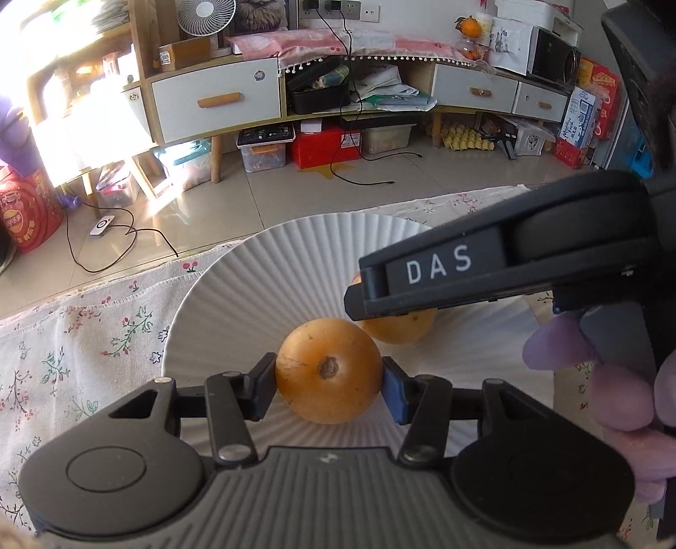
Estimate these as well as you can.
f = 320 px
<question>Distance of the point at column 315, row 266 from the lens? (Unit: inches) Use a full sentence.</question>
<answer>The distance between the lens and the point at column 315, row 266 is 8.3 inches.</answer>
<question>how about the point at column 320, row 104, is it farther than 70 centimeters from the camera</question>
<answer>Yes.</answer>
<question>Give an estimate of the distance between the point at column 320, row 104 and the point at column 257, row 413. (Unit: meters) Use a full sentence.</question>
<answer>The point at column 320, row 104 and the point at column 257, row 413 sit about 0.953 meters from each other.</answer>
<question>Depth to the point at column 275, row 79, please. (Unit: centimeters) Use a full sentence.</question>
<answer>Along the camera's viewing axis, the point at column 275, row 79 is 74.3 centimeters out.</answer>
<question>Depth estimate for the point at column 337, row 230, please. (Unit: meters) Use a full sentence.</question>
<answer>In this image, the depth of the point at column 337, row 230 is roughly 0.218 meters.</answer>
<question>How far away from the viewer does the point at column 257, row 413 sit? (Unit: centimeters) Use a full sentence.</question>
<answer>Seen from the camera, the point at column 257, row 413 lies at a depth of 10.0 centimeters.</answer>
